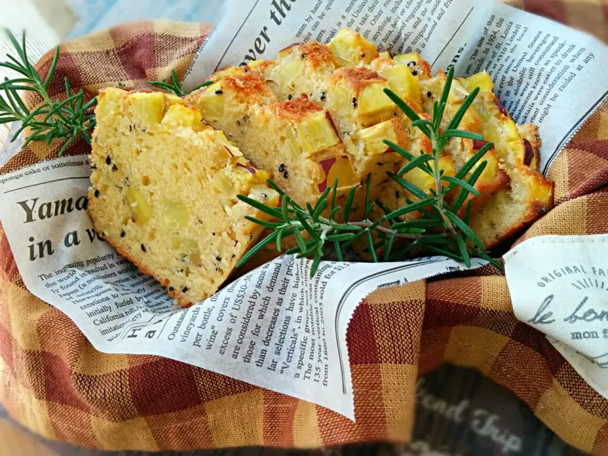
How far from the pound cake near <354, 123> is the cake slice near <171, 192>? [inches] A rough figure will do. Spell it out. Three inches.
